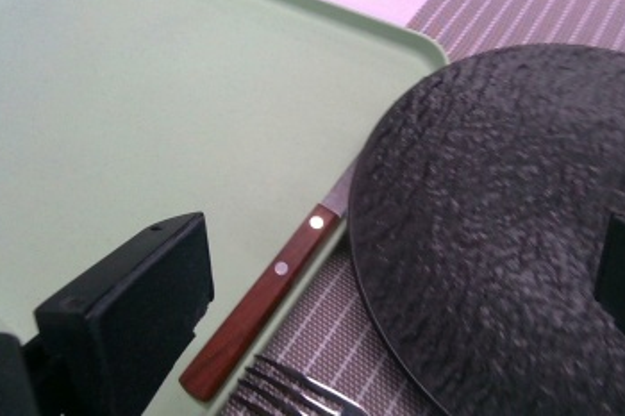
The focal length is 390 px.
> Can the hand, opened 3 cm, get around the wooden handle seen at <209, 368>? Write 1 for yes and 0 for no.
1
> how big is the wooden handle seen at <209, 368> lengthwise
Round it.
The object referred to as the wooden handle seen at <209, 368> is roughly 10 cm long.
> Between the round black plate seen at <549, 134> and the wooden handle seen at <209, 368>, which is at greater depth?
Given the round black plate seen at <549, 134> and the wooden handle seen at <209, 368>, the farther one from the lens is the round black plate.
